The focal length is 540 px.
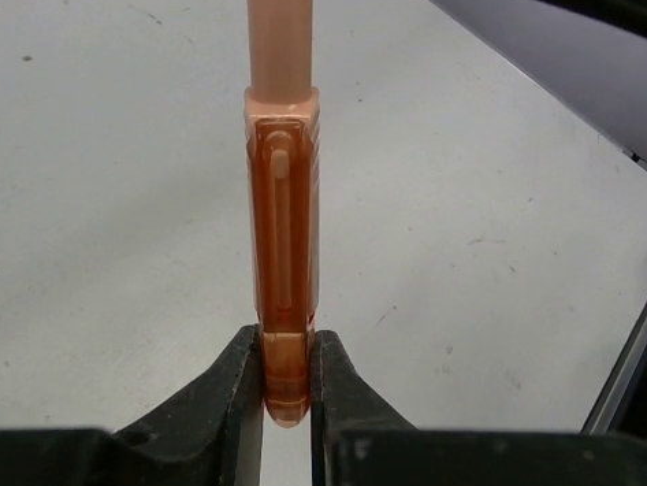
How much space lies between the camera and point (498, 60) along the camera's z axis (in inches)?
22.96

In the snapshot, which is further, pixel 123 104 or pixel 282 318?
pixel 123 104

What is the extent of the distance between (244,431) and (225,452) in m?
0.02

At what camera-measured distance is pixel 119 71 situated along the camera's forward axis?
1.392 ft

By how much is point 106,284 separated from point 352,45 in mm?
330

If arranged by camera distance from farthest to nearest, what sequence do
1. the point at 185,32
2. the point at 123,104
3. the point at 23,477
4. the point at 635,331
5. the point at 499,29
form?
the point at 499,29
the point at 185,32
the point at 635,331
the point at 123,104
the point at 23,477

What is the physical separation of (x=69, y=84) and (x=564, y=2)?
40.3 cm

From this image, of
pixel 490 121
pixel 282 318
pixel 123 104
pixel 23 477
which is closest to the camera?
pixel 23 477

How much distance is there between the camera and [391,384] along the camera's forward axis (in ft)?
1.15

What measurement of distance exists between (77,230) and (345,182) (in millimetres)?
201

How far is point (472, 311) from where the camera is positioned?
1.314 ft

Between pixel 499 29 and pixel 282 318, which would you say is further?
pixel 499 29

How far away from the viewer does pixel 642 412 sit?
0.39 metres

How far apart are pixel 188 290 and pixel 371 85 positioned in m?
0.27

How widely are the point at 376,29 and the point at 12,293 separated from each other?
412 mm

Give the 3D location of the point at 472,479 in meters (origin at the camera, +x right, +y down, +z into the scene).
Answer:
(0.009, 0.014, 0.032)

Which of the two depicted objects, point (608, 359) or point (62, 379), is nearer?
point (62, 379)

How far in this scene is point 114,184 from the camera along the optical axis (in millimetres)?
370

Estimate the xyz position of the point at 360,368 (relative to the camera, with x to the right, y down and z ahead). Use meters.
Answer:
(0.024, 0.083, 0.351)

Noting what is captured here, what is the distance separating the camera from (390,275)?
1.301ft

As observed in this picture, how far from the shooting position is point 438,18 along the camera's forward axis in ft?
1.94

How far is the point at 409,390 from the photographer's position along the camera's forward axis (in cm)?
35.2

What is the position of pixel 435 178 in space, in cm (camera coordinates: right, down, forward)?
(9.5, -5.4, 46.2)
